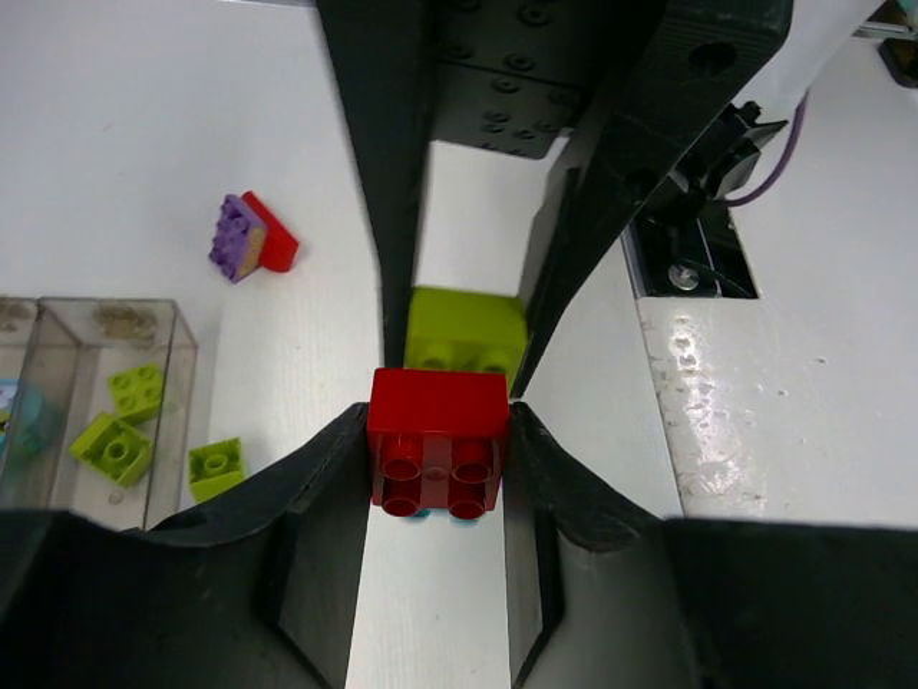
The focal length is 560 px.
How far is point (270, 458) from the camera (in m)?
0.386
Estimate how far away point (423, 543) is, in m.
0.381
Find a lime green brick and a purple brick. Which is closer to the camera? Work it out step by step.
Lime green brick: at (109, 445), depth ≈ 34.9 cm
Purple brick: at (240, 236), depth ≈ 40.5 cm
Comparison: 34.9 < 40.5
Closer to the camera: lime green brick
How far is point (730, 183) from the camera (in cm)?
44.2
